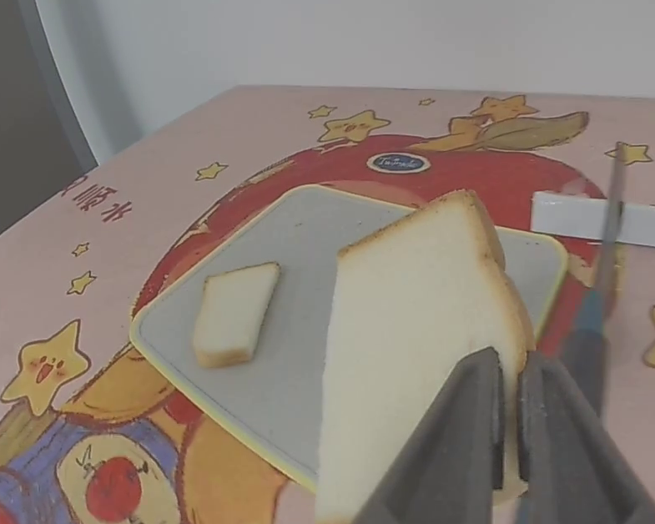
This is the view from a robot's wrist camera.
<question>Determine whether pixel 571,200 is located at a distance greater than 37cm from the camera. Return JSON.</question>
<answer>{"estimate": false}</answer>
<question>Which one is farther, camera-wise: pixel 192,16 or pixel 500,11? Return JSON.</question>
<answer>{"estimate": "pixel 192,16"}</answer>
<question>What's the range from the camera to pixel 560,451 (cm)? Return JSON.</question>
<answer>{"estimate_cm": 6.3}</answer>
<question>Depth of pixel 254,165 from the viewer (cm)? Return JSON.</question>
<answer>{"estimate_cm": 49.1}</answer>
<question>At what distance from the camera does pixel 588,65 appear (cm)? Return JSON.</question>
<answer>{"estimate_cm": 37.8}</answer>
<question>Depth to pixel 304,221, please. Give it in cm. Return JSON.</question>
<answer>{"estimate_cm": 37.6}</answer>
